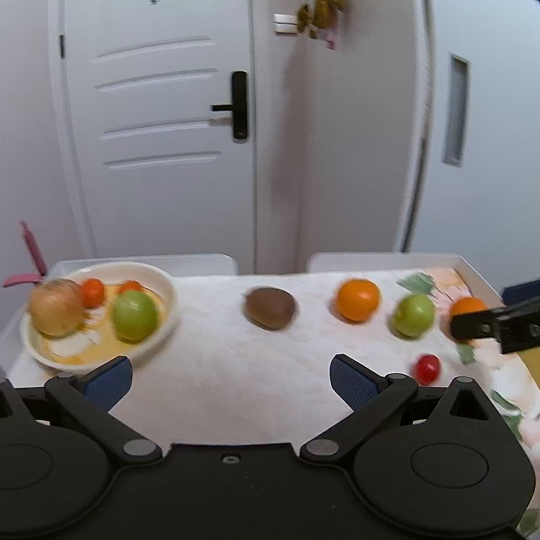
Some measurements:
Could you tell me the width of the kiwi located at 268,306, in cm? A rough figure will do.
Roughly 6 cm
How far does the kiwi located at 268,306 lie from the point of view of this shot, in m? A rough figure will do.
Roughly 0.35 m
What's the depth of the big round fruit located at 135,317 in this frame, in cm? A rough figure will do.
Roughly 31 cm
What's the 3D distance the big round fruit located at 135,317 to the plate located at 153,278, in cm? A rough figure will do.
Roughly 11 cm
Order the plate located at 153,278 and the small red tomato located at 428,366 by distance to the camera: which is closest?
The small red tomato
